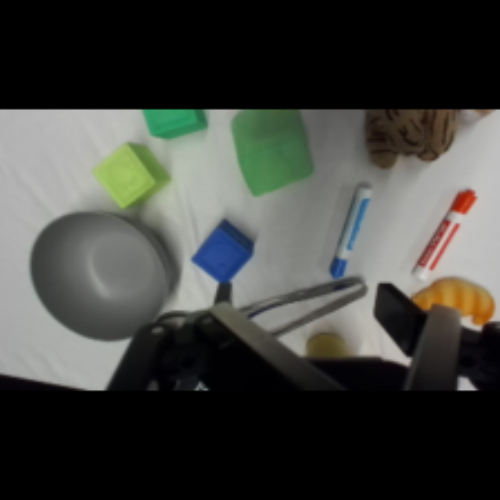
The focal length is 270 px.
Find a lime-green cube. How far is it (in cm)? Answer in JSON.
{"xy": [130, 175], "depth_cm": 30.9}
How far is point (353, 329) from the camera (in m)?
0.39
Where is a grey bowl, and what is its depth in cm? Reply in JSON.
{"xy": [101, 273], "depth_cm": 38.9}
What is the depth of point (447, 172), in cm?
33.1
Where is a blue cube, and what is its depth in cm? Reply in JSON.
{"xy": [224, 251], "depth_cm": 32.4}
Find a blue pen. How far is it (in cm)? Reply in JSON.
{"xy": [351, 231], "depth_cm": 34.1}
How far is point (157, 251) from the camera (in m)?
0.33
